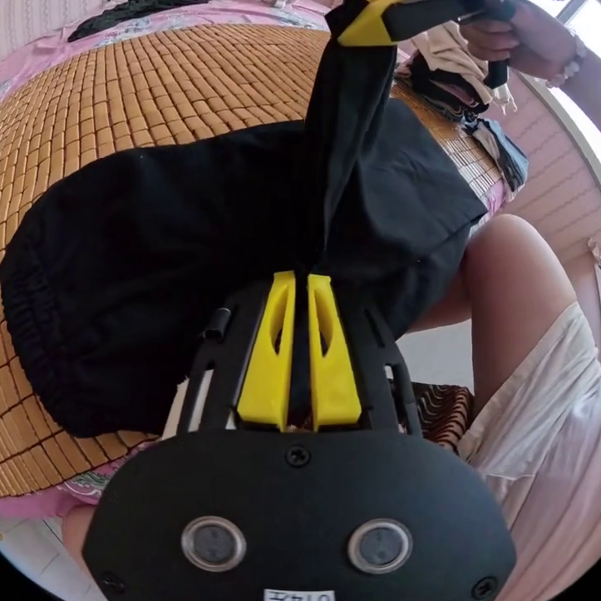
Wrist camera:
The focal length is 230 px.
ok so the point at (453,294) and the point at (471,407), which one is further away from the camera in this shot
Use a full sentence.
Of the point at (453,294) and the point at (471,407), the one farther from the camera is the point at (453,294).
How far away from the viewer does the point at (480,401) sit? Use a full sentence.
Judging by eye, the point at (480,401) is 31.5 centimeters from the camera.
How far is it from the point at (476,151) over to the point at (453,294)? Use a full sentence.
The point at (476,151) and the point at (453,294) are 60.2 centimeters apart.
